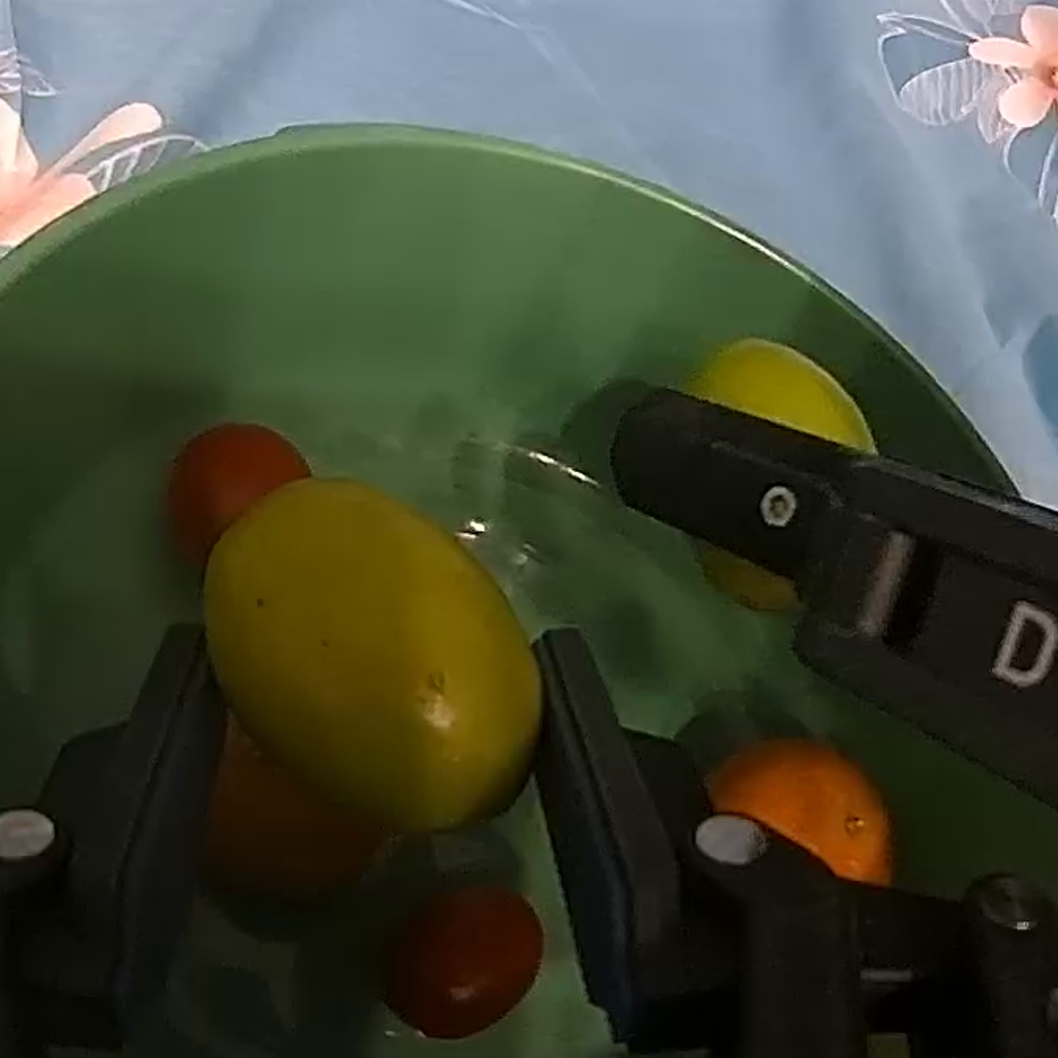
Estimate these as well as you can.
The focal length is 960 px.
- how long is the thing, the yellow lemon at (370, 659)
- about 44mm
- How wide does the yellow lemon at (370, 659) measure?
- about 31mm
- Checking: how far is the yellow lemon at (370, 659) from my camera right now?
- about 97mm
